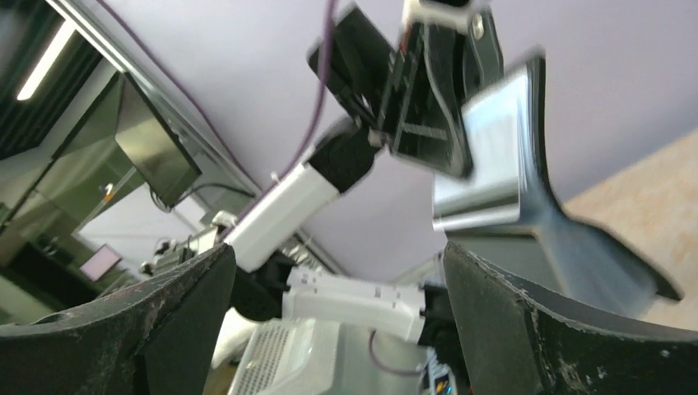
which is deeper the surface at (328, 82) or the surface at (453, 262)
The surface at (328, 82).
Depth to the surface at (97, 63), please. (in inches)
Roughly 134.2 in.
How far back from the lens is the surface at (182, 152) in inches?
Roughly 23.8 in.
